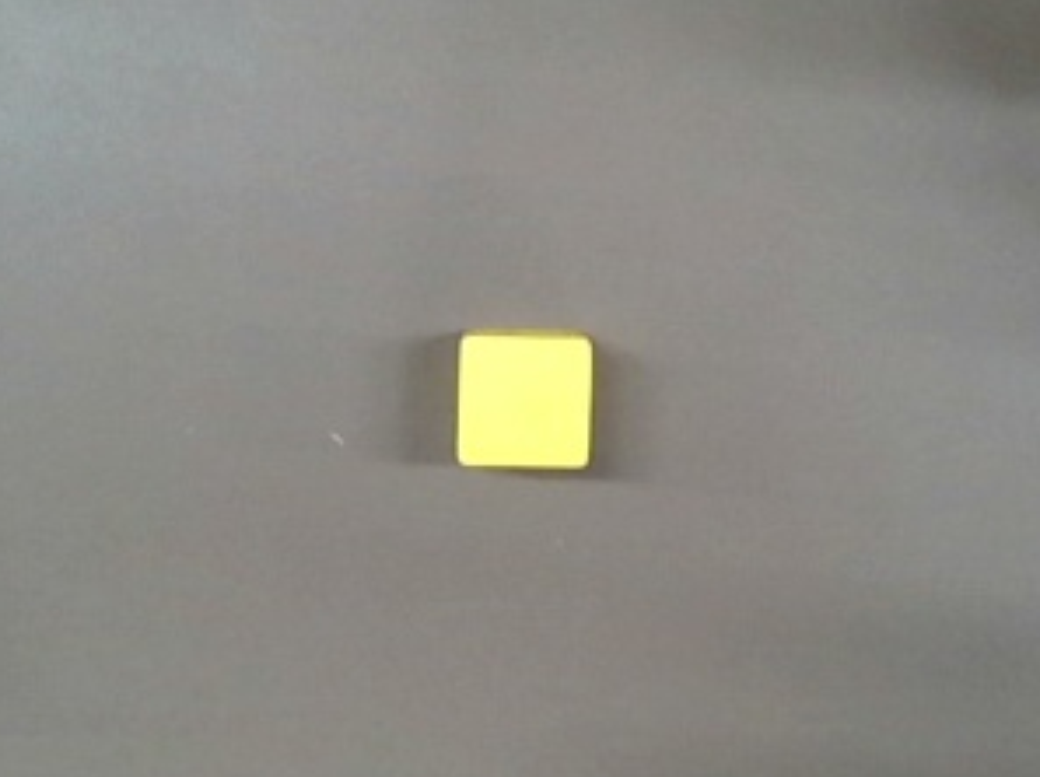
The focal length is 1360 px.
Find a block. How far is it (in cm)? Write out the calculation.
Location: (527, 383)
Opposite edges: (525, 334), (525, 467)
Apparent size = 467 − 334 = 133 px
True size ≈ 5.0 cm
Distance from the camera = focal length × true size ÷ apparent size = 1360 × 5.0 ÷ 133 = 51.1 cm
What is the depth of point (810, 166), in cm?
55.1
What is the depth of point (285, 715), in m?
0.57
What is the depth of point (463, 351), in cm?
51.2
